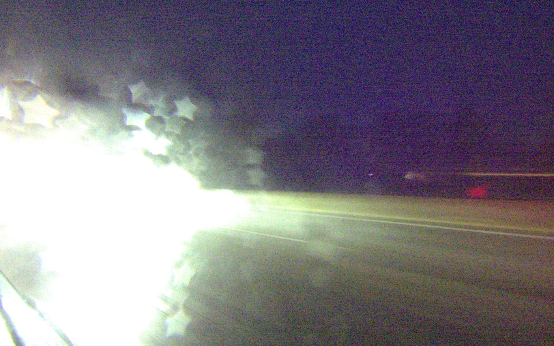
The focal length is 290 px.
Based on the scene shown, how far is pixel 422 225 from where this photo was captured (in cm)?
861

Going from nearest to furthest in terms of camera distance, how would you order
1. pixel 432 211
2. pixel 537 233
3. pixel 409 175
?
pixel 537 233
pixel 432 211
pixel 409 175

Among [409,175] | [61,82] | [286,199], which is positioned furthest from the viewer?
[409,175]

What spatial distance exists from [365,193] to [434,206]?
7.94 feet

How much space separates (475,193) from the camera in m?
10.2

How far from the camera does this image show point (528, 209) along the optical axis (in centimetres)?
807

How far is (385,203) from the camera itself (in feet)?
35.0

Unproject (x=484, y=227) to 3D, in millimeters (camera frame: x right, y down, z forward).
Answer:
(6027, 1528, 8193)

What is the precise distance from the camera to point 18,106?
40.0 inches

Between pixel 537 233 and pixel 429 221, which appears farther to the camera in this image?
pixel 429 221

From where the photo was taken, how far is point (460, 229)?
8.01m

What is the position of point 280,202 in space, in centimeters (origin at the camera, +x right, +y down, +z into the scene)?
(37, 144, 1387)

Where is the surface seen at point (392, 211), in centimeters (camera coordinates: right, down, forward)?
(433, 140, 1038)

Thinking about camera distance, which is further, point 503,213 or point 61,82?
point 503,213

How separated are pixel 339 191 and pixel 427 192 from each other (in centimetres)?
333

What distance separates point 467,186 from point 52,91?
45.3 metres

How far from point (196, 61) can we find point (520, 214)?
10083 mm

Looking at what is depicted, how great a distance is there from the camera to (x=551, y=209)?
774cm

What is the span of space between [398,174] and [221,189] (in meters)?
37.4

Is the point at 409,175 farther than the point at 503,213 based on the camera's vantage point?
Yes

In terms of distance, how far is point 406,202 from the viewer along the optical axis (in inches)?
401

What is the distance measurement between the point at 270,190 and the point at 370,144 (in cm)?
3437

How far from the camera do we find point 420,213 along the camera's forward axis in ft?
32.2
